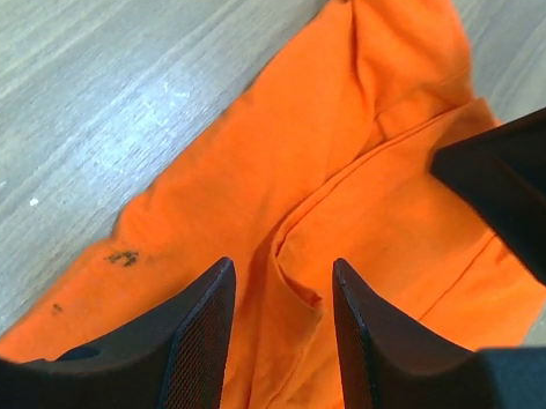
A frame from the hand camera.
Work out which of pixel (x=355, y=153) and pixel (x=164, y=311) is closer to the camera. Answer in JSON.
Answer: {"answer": "pixel (x=164, y=311)"}
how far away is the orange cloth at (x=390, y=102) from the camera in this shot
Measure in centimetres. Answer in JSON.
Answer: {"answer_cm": 20.8}
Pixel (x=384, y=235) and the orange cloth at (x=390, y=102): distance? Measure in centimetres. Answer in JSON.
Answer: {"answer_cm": 6.2}
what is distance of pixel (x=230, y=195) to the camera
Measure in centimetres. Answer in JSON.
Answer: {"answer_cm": 18.0}
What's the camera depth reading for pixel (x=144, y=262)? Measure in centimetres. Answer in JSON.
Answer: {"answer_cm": 16.4}
